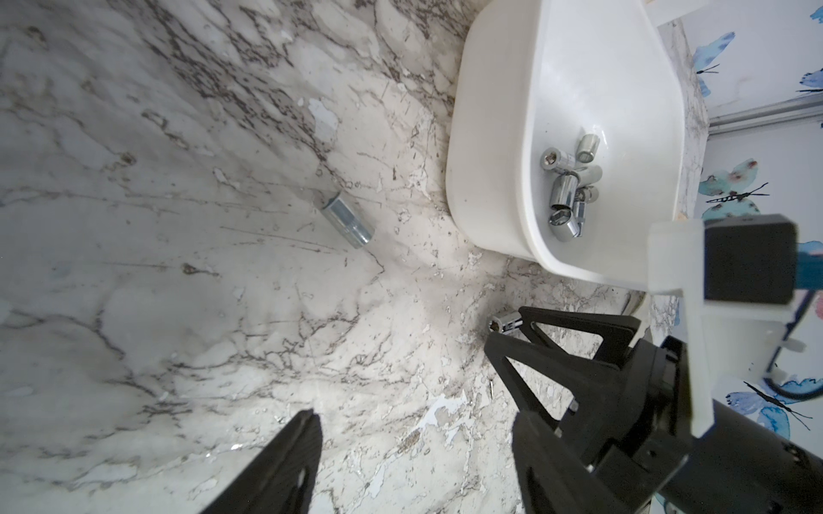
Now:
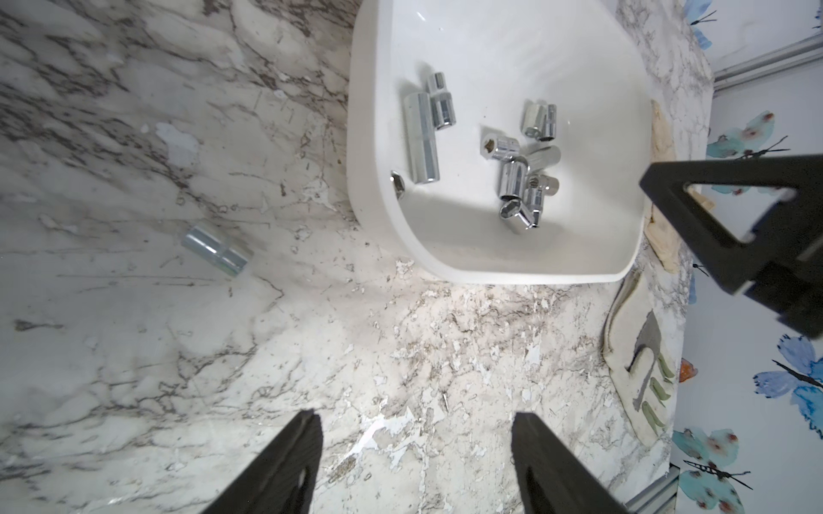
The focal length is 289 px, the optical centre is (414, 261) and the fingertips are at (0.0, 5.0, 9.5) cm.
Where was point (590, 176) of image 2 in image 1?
[621, 197]
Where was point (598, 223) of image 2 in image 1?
[627, 239]
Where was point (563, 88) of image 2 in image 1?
[609, 116]
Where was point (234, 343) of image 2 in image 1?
[343, 310]
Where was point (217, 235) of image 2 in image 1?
[348, 207]
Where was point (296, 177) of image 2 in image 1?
[405, 164]
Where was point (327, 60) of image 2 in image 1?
[438, 62]
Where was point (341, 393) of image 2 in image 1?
[416, 369]
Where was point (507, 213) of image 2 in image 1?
[554, 221]
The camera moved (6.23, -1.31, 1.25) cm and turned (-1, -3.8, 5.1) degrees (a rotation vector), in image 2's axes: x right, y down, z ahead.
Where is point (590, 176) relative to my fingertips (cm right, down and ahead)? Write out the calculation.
Same point in image 1: (621, 197)
Lens distortion: small
Corrected for the turn = (621, 197) rotated by (1, 3.8, -5.1) degrees = (645, 168)
Parallax in x = 645 - 590 = 55 px
Pixels from centre = 645 - 414 = 231 px
Depth = (focal length * move right - pixels from centre * move ahead) / parallax = (289 * 6.23 - 231 * 1.25) / 55 = (1800.47 - 288.75) / 55 = 1511.72 / 55 = 27.5 cm
Right of the camera ~ 16.7 cm
Down from the camera ~ -7.6 cm
From the fingertips = (right, down, depth) - fingertips = (16.7, -7.6, 27.5) - (0.0, 5.0, 9.5) = (16.7, -12.6, 18.0) cm
Between the fingers? no
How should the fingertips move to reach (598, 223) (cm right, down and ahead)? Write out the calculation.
Same point in image 1: (627, 239)
Lens distortion: small
Corrected for the turn = (627, 239) rotated by (1, 3.8, -5.1) degrees = (655, 212)
Parallax in x = 655 - 598 = 57 px
Pixels from centre = 655 - 414 = 241 px
Depth = (focal length * move right - pixels from centre * move ahead) / parallax = (289 * 6.23 - 241 * 1.25) / 57 = (1800.47 - 301.25) / 57 = 1499.22 / 57 = 26.3 cm
Right of the camera ~ 16.7 cm
Down from the camera ~ -3.3 cm
From the fingertips = (right, down, depth) - fingertips = (16.7, -3.3, 26.3) - (0.0, 5.0, 9.5) = (16.7, -8.3, 16.8) cm
Between the fingers? no
